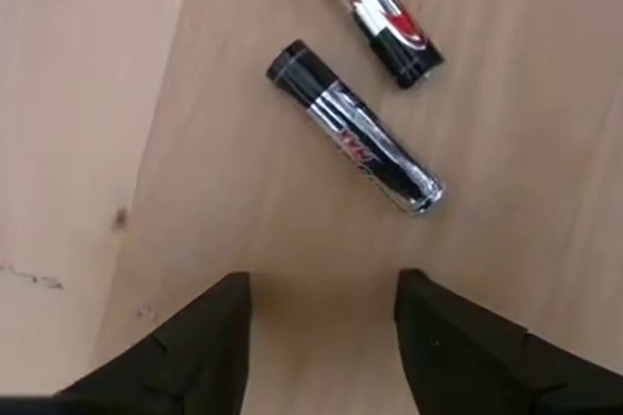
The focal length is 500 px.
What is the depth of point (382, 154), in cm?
9.4
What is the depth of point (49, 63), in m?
0.103
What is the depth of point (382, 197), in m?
0.101
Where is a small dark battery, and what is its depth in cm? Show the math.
Position in the image: (300, 70)
Edge pixels: (281, 55), (431, 205)
Size in the image = √((431 - 281)² + (205 - 55)²) = 212 px
Real size ≈ 4.1 cm
Distance = focal length × real size / size in the image = 500 × 4.1 / 212 = 9.7 cm
